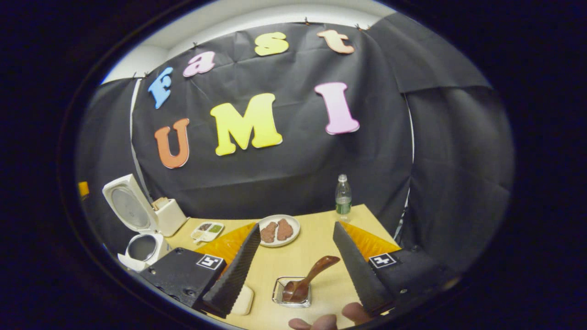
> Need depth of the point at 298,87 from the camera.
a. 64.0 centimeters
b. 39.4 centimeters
a
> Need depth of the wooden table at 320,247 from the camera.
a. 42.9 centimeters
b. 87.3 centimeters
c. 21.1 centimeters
a
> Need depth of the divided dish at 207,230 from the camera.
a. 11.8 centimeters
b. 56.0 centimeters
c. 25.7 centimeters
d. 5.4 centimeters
b
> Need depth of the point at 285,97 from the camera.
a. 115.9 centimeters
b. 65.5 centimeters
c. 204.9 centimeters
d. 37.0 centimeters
b
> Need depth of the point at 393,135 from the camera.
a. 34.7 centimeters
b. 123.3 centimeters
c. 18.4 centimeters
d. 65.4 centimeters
d
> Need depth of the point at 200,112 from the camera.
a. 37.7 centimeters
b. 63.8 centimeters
b
